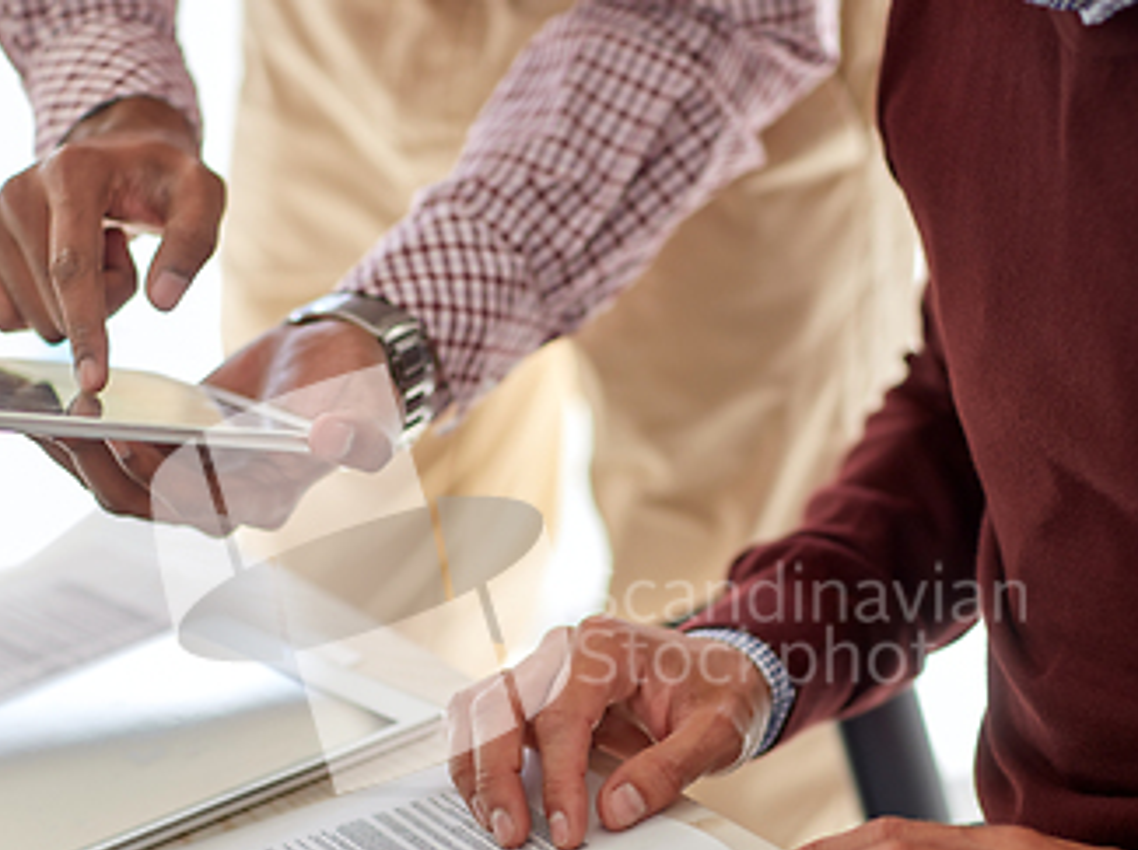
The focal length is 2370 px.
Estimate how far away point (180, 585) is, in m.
0.92
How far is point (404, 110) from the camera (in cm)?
123.9
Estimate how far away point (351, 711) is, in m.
0.84
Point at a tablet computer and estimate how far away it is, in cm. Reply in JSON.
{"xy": [78, 771], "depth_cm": 81.1}
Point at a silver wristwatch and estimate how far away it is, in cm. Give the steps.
Location: (393, 348)
Edges: (337, 292), (428, 421)
Size in the image = √((428 - 337)² + (421 - 292)²) = 158 px
True size ≈ 6.5 cm
Distance from the camera = focal length × true size / size in the image = 2370 × 6.5 / 158 = 97.5 cm
